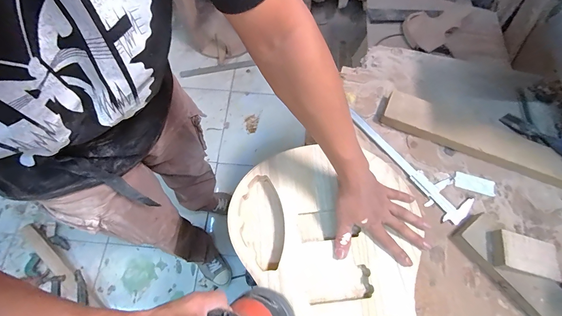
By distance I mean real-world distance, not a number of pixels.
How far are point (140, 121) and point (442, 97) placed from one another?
23.77 inches

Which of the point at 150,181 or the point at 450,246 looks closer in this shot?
the point at 450,246

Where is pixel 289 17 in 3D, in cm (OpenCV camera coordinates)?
(0.8, -13.3, 27.1)

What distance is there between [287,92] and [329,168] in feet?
0.74

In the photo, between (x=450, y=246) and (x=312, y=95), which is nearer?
(x=312, y=95)

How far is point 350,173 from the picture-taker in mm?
400

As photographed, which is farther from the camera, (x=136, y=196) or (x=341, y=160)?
(x=136, y=196)

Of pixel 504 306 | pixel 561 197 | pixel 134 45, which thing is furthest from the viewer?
pixel 561 197

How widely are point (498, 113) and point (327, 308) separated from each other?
1.783ft

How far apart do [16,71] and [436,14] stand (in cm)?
136.7

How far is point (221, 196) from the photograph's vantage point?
121.7 centimetres

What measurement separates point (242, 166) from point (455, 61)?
0.90 m

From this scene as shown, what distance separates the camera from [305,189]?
508mm

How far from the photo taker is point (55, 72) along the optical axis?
252 millimetres

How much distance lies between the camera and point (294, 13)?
271 mm

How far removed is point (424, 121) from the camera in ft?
1.88

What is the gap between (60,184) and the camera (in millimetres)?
442

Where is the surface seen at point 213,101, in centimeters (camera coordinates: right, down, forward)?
(-33.7, -28.2, 141.8)

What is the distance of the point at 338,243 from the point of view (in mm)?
461

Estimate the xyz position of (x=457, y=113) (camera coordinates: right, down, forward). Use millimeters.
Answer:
(370, -93, 600)

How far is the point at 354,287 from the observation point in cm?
46.6

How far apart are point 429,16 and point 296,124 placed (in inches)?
27.23

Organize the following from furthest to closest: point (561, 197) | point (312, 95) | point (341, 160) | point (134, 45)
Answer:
point (561, 197) → point (341, 160) → point (312, 95) → point (134, 45)
